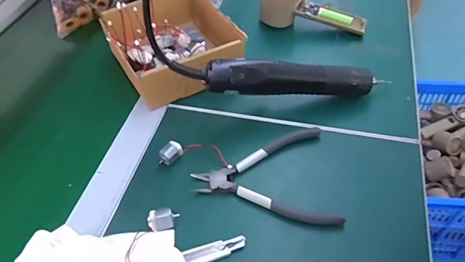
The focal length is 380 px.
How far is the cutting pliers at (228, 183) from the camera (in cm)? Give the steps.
Opposite edges: (191, 174), (344, 221)
Real size across the line of sight ≈ 17.4 cm
Apparent size = sqrt((344 - 191)^2 + (221 - 174)^2) = 160 px
Depth = focal length * real size / apparent size = 380 * 17.4 / 160 = 41.3 cm
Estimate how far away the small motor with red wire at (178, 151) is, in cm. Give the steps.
Opposite edges: (158, 162), (231, 165)
Real size across the line of sight ≈ 8.1 cm
Apparent size = sqrt((231 - 158)^2 + (165 - 162)^2) = 73 px
Depth = focal length * real size / apparent size = 380 * 8.1 / 73 = 42.2 cm
